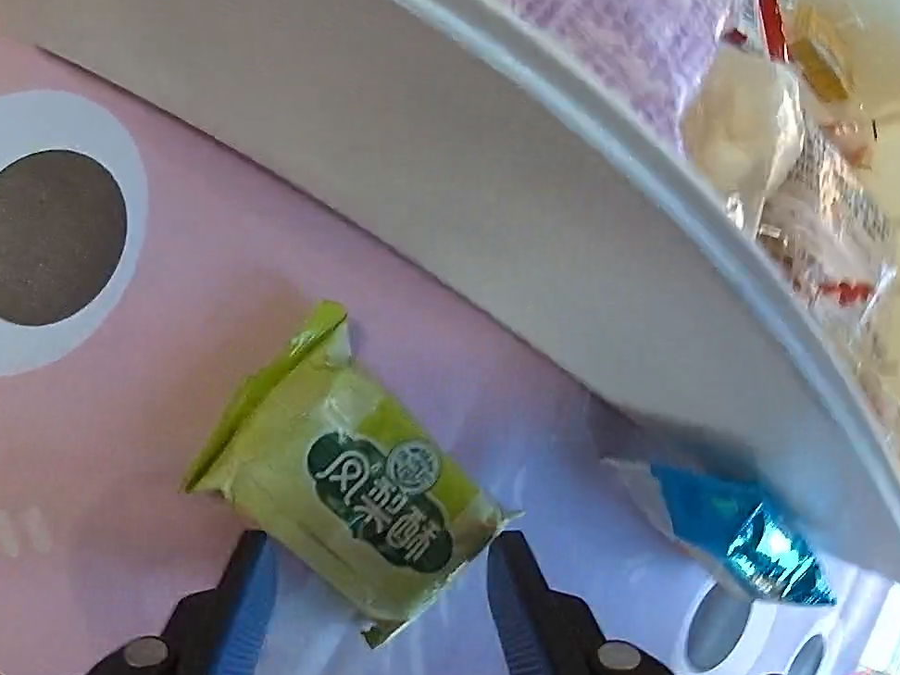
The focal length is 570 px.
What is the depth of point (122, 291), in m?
0.112
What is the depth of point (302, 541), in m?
0.105
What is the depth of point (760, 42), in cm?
14.7
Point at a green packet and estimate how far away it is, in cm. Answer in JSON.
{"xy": [313, 449], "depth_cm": 10.3}
